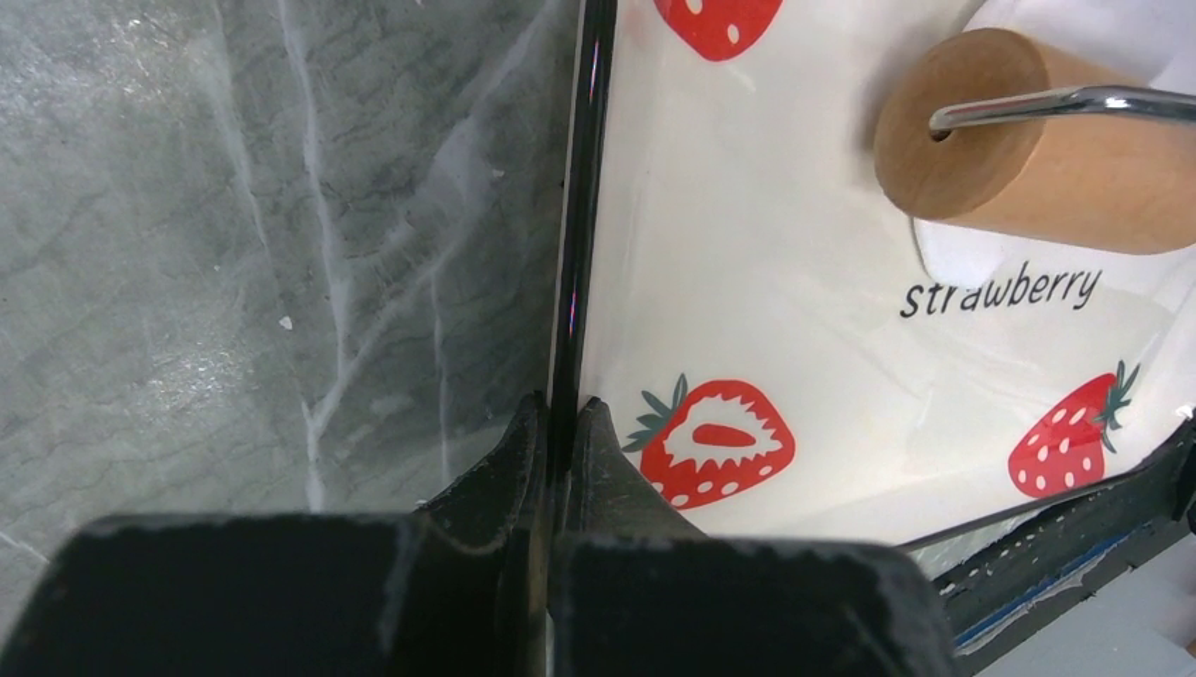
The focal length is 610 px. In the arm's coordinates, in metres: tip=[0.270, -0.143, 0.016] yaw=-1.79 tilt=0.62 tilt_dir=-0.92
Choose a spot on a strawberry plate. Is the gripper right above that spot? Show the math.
Strawberry plate: pixel (853, 401)
Going straight down, the gripper lands at: (561, 400)
Error right in the picture ≈ 0.100 m
Error up in the picture ≈ -0.022 m
Picture right, in the arm's axes = (cos(yaw), sin(yaw)) = (cos(-1.79), sin(-1.79)) = (-0.217, -0.976)
Picture up, in the arm's axes = (-sin(yaw), cos(yaw)) = (0.976, -0.217)
Move = error right × picture right + error up × picture up = 0.100 × (-0.217, -0.976) + (-0.022) × (0.976, -0.217) = (-0.043, -0.093) m
Target = tip + move = (0.270, -0.143) + (-0.043, -0.093) = (0.227, -0.236) m
Distance to move = √((-0.043)² + (-0.093)²) = 0.102 m
Lined up (within 0.02 m)? 0.102 ≥ 0.02, so no
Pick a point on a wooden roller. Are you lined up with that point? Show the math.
Wooden roller: pixel (1078, 179)
Going straight down, the gripper lands at: (561, 400)
Error right in the picture ≈ 0.098 m
Error up in the picture ≈ 0.058 m
Picture right, in the arm's axes = (cos(yaw), sin(yaw)) = (cos(-1.79), sin(-1.79)) = (-0.217, -0.976)
Picture up, in the arm's axes = (-sin(yaw), cos(yaw)) = (0.976, -0.217)
Move = error right × picture right + error up × picture up = 0.098 × (-0.217, -0.976) + 0.058 × (0.976, -0.217) = (0.035, -0.108) m
Target = tip + move = (0.270, -0.143) + (0.035, -0.108) = (0.305, -0.251) m
Distance to move = √(0.035² + (-0.108)²) = 0.114 m
Lined up (within 0.02 m)? 0.114 ≥ 0.02, so no
